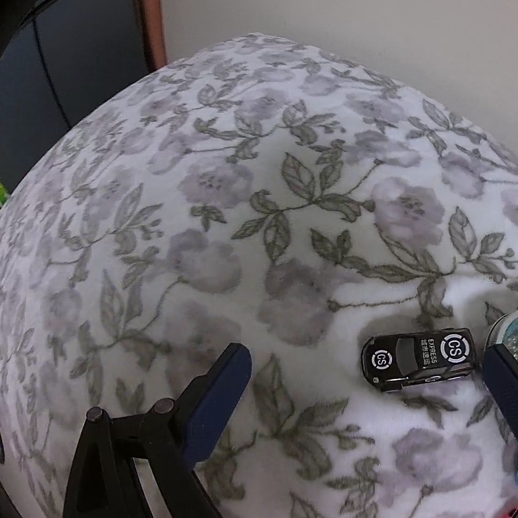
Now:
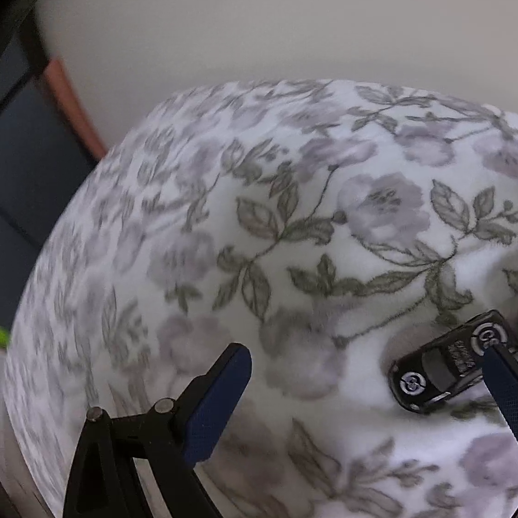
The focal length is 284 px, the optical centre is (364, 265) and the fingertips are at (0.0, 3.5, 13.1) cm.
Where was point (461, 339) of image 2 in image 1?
[433, 339]
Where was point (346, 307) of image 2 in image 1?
[348, 279]
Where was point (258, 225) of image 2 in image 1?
[298, 183]
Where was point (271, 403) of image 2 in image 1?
[256, 334]
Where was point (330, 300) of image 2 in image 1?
[338, 269]
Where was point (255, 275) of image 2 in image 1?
[281, 223]
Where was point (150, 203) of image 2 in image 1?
[203, 124]
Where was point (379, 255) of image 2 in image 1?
[391, 249]
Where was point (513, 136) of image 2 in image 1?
out of view
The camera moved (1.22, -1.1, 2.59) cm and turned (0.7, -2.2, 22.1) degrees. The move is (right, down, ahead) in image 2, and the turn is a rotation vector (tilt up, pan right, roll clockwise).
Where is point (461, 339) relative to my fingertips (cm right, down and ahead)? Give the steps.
In image 1: (433, 339)
Lens distortion: too large to triangulate
Estimated depth ≈ 12.8 cm
Right of the camera ≈ 4.6 cm
Down from the camera ≈ 3.6 cm
From the fingertips = (right, down, depth) − fingertips = (4.6, 3.6, 12.8) − (0.0, 3.5, 13.1) = (4.6, 0.1, -0.3) cm
Is that point where the fingertips would close? maybe
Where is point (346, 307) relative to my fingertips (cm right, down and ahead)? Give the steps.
In image 1: (348, 279)
Lens distortion: small
Corrected for the turn = (348, 279) rotated by (-0.7, 2.2, -22.1) degrees = (366, 285)
Disparity in y = 285 − 307 = -22 px
Pixels from centre = 285 − 265 = 20 px
Depth = (focal length × move down − pixels from centre × move ahead) ÷ disparity = (284 × (-1.1) − 20 × 2.59) ÷ (-22) = (-312.4 − 51.8) ÷ (-22) = -364.2 ÷ (-22) = 16.6 cm
Right of the camera = (x − centre x) × depth ÷ focal length = (346 − 364) × 16.6 ÷ 284 = -1.1 cm
Down from the camera = (y − centre y) × depth ÷ focal length = (307 − 265) × 16.6 ÷ 284 = 2.5 cm
From the fingertips = (right, down, depth) − fingertips = (-1.1, 2.5, 16.6) − (0.0, 3.5, 13.1) = (-1.1, -1.0, 3.5) cm
Is that point where the fingertips would close? no
